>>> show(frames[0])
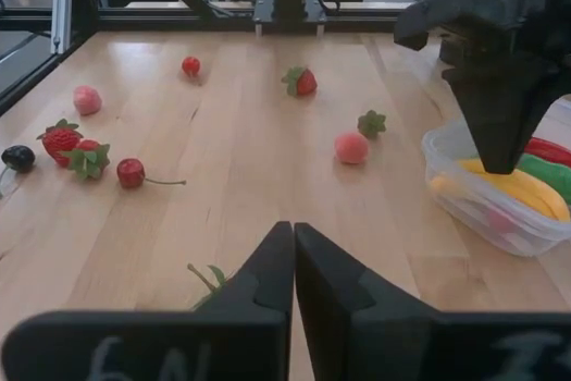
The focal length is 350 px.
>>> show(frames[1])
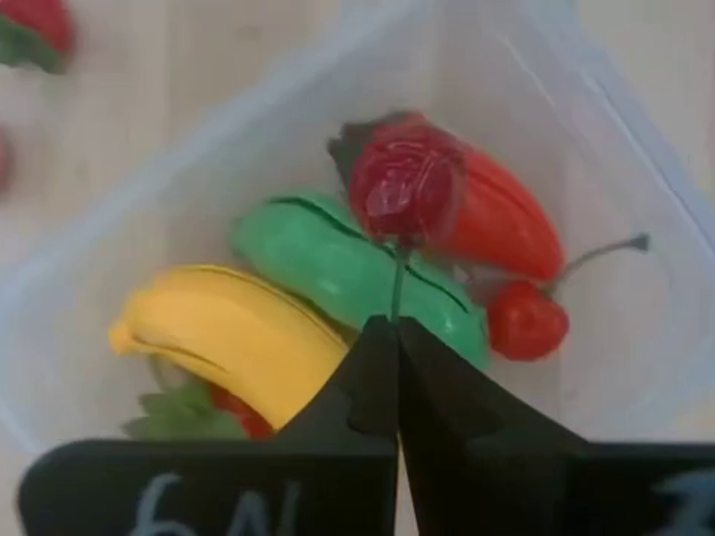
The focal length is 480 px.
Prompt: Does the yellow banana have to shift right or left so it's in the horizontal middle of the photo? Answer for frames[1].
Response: right

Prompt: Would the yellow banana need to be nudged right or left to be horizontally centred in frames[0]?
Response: left

